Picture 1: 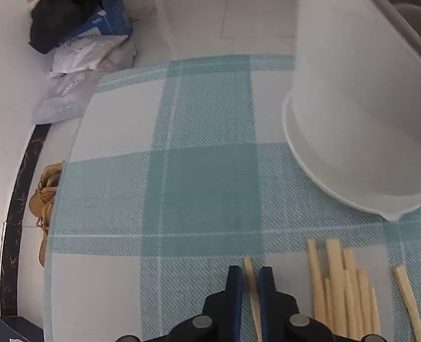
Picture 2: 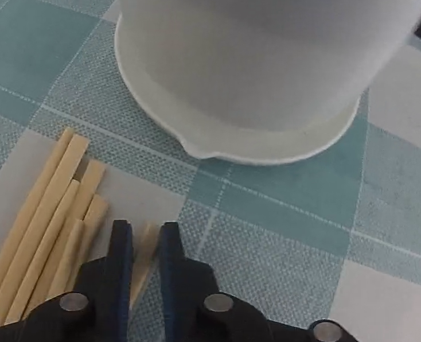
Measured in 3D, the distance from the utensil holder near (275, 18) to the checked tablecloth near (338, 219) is 10.1 centimetres.
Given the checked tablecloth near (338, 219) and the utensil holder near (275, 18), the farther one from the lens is the checked tablecloth.
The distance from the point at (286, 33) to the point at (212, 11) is 1.7 centimetres.
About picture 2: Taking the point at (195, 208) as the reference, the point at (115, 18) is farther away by 2.8 centimetres.
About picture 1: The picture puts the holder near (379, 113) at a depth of 6.6 centimetres.
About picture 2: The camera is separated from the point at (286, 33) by 7.4 centimetres.
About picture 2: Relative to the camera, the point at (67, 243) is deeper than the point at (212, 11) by 4.6 centimetres.
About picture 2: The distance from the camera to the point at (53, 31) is 15.6 centimetres.
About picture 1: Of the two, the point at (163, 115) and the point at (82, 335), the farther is the point at (163, 115).
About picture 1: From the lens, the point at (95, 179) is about 16.4 centimetres away.
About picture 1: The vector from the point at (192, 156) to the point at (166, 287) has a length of 8.2 centimetres.
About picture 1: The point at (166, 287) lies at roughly 12.2 centimetres from the camera.
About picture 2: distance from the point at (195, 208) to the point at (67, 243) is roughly 5.1 centimetres
